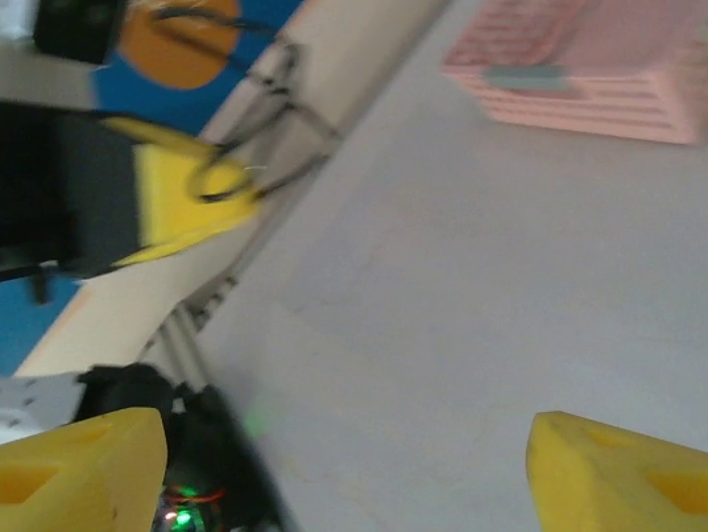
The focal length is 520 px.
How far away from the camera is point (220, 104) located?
684 mm

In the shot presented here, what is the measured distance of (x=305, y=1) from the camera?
2.277 ft

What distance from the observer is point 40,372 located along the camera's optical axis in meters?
0.69

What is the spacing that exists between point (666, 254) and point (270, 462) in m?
0.35

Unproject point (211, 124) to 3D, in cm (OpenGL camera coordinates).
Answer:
(-19.2, 19.0, -68.5)

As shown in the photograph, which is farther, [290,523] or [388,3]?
[388,3]

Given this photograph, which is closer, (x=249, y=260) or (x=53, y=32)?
(x=53, y=32)

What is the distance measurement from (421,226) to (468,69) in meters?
0.14

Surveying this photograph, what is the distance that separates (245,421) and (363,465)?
164 millimetres

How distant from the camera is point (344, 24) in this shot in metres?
0.73

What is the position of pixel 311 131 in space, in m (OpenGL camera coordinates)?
(-0.063, 0.200, -0.762)

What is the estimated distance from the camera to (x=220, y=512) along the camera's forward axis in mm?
450

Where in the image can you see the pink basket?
(605, 58)

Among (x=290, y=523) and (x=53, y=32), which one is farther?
(x=290, y=523)

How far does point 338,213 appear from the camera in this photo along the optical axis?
600 millimetres

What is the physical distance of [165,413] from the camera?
1.404ft

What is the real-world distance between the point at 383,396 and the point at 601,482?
35.1 cm

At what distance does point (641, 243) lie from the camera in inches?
13.33
